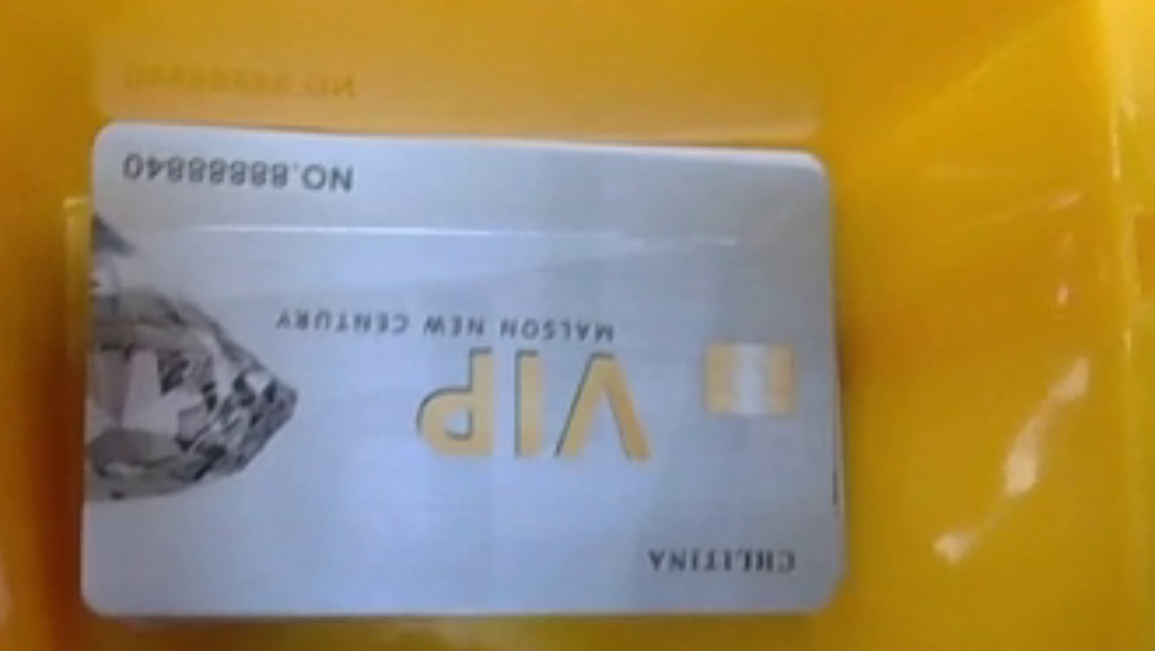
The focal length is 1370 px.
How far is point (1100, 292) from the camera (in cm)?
13.0
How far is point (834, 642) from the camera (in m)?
0.179
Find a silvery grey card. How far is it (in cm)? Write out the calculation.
Pixel: (411, 376)
Opposite edges: (89, 370), (834, 370)
Apparent size = 834 - 89 = 745 px
Real size: about 8.6 cm
Depth = focal length * real size / apparent size = 1370 * 8.6 / 745 = 15.8 cm
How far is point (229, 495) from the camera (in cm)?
15.0
